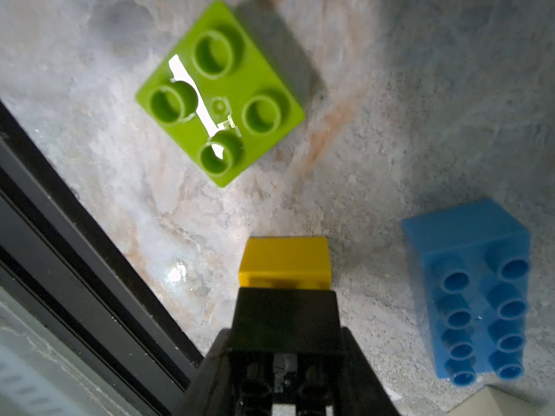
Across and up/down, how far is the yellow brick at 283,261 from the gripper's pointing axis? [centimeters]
right: 0.1 and up: 2.5
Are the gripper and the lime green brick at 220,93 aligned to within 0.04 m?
No
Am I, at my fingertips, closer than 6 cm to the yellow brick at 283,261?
Yes
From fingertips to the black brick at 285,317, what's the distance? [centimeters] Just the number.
2.3
